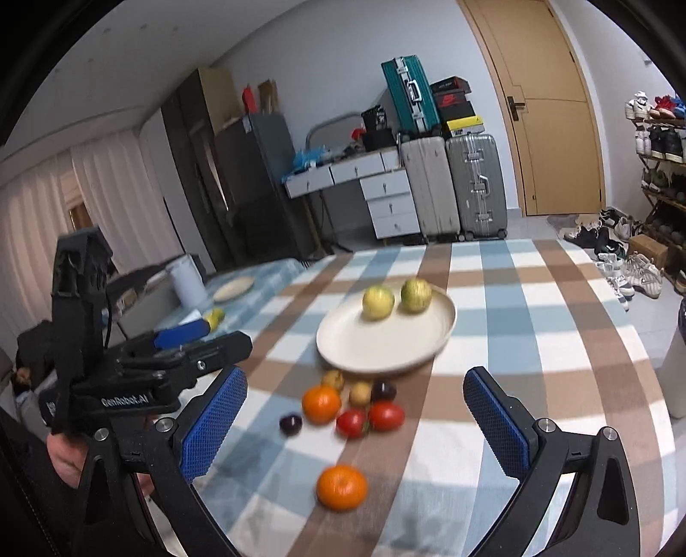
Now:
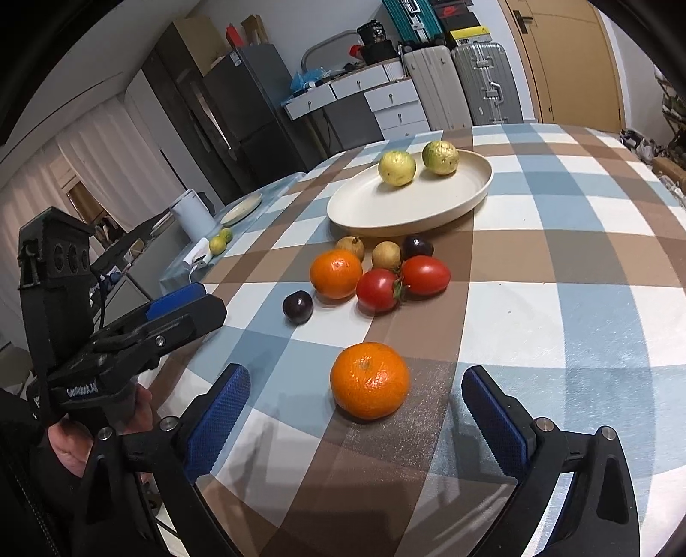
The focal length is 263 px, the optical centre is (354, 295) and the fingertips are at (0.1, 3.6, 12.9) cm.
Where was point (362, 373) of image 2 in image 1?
[336, 484]
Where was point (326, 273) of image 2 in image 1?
[314, 407]
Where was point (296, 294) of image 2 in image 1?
[289, 417]
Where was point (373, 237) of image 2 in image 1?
[352, 372]
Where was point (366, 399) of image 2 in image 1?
[339, 499]
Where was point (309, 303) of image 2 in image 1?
[300, 422]
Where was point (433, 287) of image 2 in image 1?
[391, 425]
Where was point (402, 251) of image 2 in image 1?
[372, 393]
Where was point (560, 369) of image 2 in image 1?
[473, 488]
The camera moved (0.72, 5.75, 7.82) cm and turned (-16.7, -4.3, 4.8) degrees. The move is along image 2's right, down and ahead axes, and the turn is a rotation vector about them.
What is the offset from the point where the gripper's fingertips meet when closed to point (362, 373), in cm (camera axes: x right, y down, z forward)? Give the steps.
Match in image 1: (336, 484)
Lens distortion: too large to triangulate
Depth by eye ≈ 13.0 cm
Right of the camera = (x − centre x) × depth / focal length = (362 − 354) × 13.0 / 263 = 0.4 cm
Down from the camera = (y − centre y) × depth / focal length = (373 − 295) × 13.0 / 263 = 3.9 cm
Offset = (right, down, depth) − fingertips = (0.4, 3.9, 13.0) − (0.1, 3.6, 12.9) = (0.3, 0.3, 0.1) cm
Between the fingers? yes
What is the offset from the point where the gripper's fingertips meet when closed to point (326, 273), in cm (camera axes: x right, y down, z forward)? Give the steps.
Match in image 1: (314, 407)
Lens distortion: too large to triangulate
Depth by eye ≈ 20.4 cm
Right of the camera = (x − centre x) × depth / focal length = (326 − 354) × 20.4 / 263 = -2.2 cm
Down from the camera = (y − centre y) × depth / focal length = (273 − 295) × 20.4 / 263 = -1.7 cm
Offset = (right, down, depth) − fingertips = (-2.2, -1.7, 20.4) − (0.1, 3.6, 12.9) = (-2.3, -5.3, 7.5) cm
Between the fingers? no
